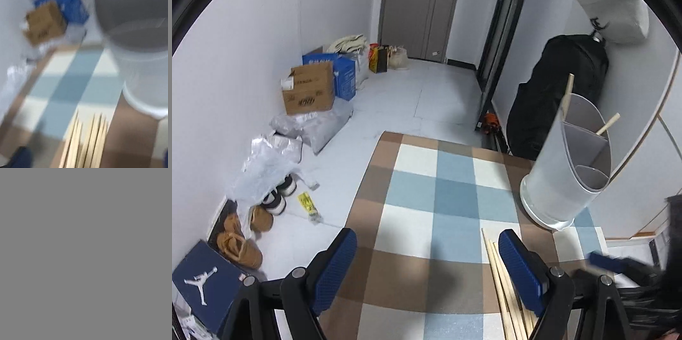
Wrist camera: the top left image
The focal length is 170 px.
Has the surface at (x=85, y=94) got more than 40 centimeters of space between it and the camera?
no
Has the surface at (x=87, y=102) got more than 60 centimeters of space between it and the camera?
no
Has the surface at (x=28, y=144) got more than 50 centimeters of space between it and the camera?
no
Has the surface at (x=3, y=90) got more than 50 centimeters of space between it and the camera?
yes
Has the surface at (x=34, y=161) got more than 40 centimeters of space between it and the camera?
no
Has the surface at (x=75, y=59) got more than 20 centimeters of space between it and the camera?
yes
